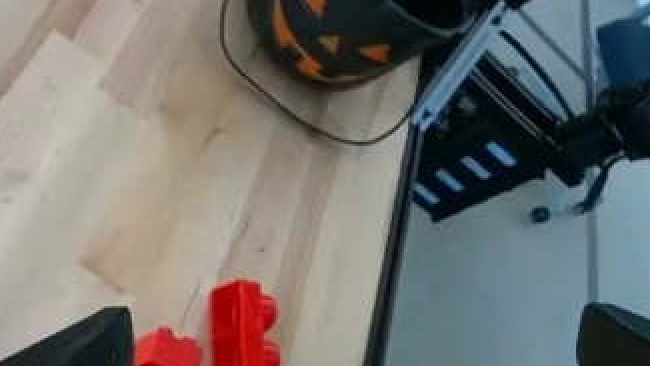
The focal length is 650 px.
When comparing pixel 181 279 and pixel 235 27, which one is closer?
pixel 181 279

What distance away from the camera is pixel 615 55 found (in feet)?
7.67

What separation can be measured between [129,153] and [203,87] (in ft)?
0.31

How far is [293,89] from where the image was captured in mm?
577

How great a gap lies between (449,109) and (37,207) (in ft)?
1.77

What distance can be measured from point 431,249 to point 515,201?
607 mm

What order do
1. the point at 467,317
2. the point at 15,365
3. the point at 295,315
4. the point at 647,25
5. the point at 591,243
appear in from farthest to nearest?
the point at 591,243 > the point at 647,25 > the point at 467,317 > the point at 295,315 > the point at 15,365

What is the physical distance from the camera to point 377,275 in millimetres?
555

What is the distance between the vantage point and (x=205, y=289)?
1.438 feet

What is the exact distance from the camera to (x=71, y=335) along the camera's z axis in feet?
0.30

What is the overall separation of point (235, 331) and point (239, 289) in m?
0.03

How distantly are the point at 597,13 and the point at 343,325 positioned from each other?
12.006 feet

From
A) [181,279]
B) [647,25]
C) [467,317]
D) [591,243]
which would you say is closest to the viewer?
[181,279]

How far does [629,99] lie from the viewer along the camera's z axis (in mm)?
773

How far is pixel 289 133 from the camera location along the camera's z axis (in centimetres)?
55.3

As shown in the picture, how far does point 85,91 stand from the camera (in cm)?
43.7

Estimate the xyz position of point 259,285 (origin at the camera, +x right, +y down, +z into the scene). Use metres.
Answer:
(-0.045, 0.069, 0.431)

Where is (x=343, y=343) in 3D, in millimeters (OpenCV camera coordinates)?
(13, 125, 499)

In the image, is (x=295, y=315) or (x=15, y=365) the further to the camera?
(x=295, y=315)

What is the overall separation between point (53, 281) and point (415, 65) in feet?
1.54

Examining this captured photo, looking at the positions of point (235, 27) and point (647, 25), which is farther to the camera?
point (647, 25)

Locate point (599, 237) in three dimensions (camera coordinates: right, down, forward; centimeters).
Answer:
(117.2, 23.4, 280.8)

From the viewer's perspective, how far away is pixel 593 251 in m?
2.72
